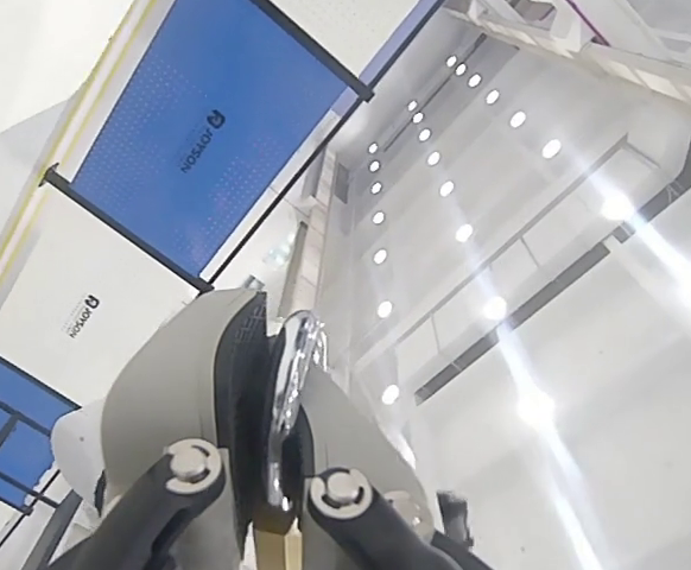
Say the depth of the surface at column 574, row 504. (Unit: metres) 7.57 m
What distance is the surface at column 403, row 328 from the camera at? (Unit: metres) 9.80 m
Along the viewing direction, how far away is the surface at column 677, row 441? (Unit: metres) 7.43 m
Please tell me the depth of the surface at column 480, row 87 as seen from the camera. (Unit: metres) 11.38 m
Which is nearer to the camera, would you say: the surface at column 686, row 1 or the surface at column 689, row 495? the surface at column 689, row 495
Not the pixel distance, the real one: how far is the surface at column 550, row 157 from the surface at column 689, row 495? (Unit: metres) 5.48 m
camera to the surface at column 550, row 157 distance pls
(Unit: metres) 9.85 m
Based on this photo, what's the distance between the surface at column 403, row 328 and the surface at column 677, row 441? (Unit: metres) 4.22 m
